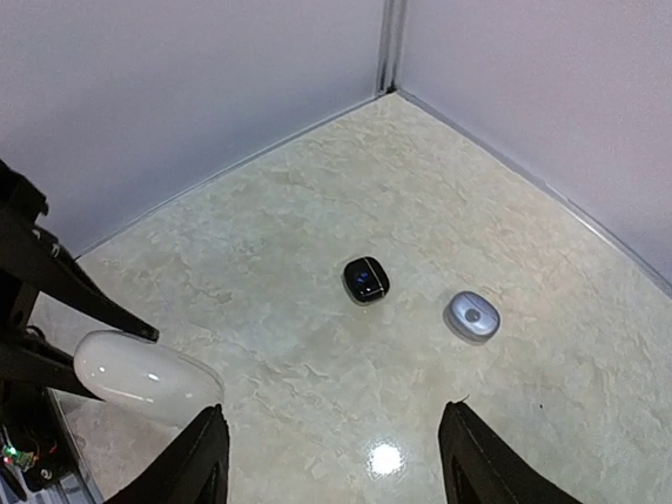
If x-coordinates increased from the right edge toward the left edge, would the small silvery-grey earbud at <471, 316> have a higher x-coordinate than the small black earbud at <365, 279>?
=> No.
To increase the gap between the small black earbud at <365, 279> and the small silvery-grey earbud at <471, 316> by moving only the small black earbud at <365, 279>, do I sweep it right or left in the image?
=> Left.
